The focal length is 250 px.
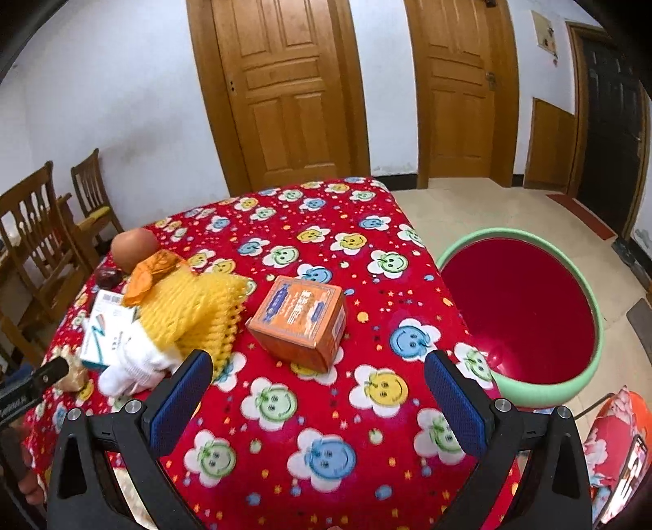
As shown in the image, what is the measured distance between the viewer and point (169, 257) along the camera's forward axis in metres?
0.193

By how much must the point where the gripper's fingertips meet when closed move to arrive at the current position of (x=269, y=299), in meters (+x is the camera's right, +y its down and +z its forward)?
(-0.034, -0.023, 0.034)

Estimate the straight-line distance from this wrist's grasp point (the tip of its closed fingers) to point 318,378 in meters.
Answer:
0.047

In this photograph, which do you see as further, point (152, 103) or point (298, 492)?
point (152, 103)

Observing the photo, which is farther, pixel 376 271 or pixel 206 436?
pixel 376 271

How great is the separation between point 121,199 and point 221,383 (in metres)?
2.080

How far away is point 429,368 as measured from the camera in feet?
0.332

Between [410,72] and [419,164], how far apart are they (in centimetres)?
67.2

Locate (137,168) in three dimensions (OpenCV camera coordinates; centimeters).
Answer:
(-130.9, -79.7, 132.7)

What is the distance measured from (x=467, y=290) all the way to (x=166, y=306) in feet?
1.225

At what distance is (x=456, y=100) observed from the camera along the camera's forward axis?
1.365 meters

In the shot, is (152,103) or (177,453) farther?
(152,103)

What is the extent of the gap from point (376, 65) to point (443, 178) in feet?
3.556

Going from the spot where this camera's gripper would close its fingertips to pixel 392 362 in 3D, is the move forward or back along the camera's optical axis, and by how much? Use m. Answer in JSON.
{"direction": "forward", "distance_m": 0.034}

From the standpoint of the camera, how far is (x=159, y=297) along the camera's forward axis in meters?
0.171

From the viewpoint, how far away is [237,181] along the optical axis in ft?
5.382

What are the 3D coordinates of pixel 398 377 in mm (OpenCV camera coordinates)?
(52, 66, 154)

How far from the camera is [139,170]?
1342 mm

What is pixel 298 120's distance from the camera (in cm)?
150.7

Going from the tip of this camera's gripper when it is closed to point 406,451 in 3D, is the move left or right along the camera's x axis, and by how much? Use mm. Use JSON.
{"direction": "right", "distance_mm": 48}

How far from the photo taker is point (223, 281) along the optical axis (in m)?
0.179

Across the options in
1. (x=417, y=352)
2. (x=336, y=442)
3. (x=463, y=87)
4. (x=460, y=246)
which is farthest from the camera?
(x=463, y=87)

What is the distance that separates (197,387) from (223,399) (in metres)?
0.079

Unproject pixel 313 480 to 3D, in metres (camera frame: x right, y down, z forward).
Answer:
(-0.004, 0.113, 0.109)

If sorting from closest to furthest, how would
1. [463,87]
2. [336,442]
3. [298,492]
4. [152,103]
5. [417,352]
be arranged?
[298,492] → [336,442] → [417,352] → [152,103] → [463,87]

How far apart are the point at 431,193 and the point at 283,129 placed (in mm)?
1152

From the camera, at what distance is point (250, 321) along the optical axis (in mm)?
154
